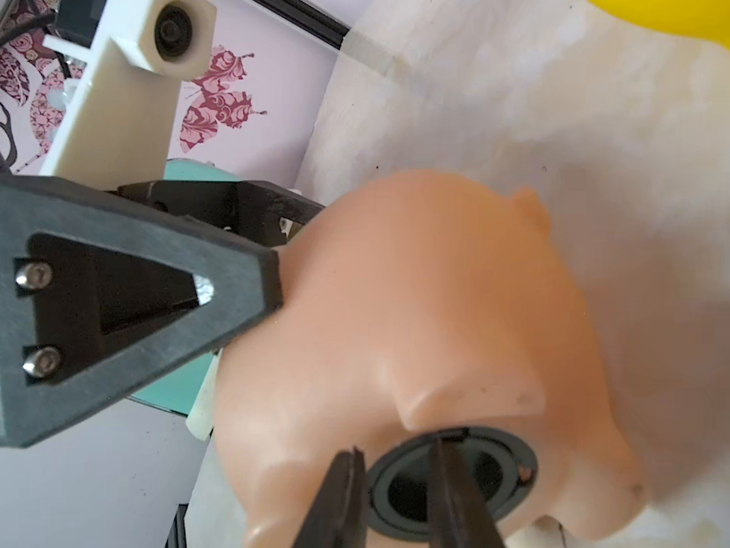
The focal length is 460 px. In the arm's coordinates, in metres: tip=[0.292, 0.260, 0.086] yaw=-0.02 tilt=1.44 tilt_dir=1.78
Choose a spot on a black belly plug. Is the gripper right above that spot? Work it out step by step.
Black belly plug: pixel (514, 479)
Where the gripper would land: (497, 503)
Error right in the picture ≈ 0.007 m
Error up in the picture ≈ 0.003 m
Picture right, in the arm's axes = (cos(yaw), sin(yaw)) = (cos(-0.02), sin(-0.02)) = (1.000, -0.020)
Picture up, in the arm's axes = (-sin(yaw), cos(yaw)) = (0.020, 1.000)
Move = error right × picture right + error up × picture up = 0.007 × (1.000, -0.020) + 0.003 × (0.020, 1.000) = (0.007, 0.003) m
Goal = tip + move = (0.292, 0.260) + (0.007, 0.003) = (0.299, 0.263) m
Distance to move = √(0.007² + 0.003²) = 0.008 m
Lined up (within 0.02 m)? 0.008 < 0.02, so yes
